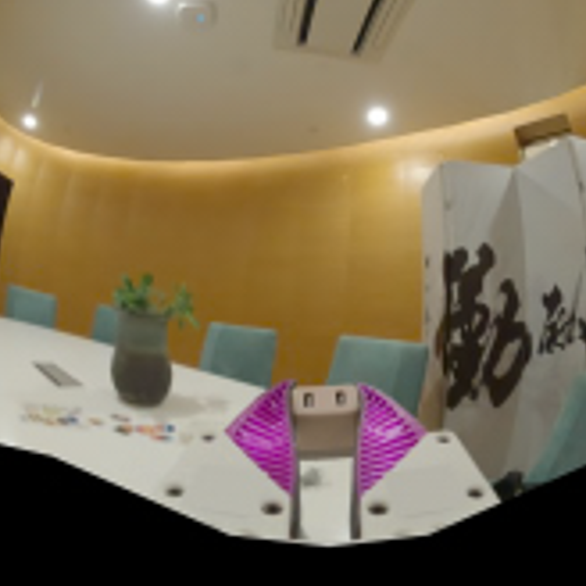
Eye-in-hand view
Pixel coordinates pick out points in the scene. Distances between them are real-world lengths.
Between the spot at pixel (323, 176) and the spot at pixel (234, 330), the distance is 1.85 metres.
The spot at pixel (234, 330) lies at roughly 1.86 metres from the camera.
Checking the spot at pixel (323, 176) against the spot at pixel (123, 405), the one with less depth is the spot at pixel (123, 405).
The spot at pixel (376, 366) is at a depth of 1.31 metres.
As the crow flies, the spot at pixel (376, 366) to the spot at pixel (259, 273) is 1.98 metres.
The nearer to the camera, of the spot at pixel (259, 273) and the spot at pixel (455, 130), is the spot at pixel (455, 130).
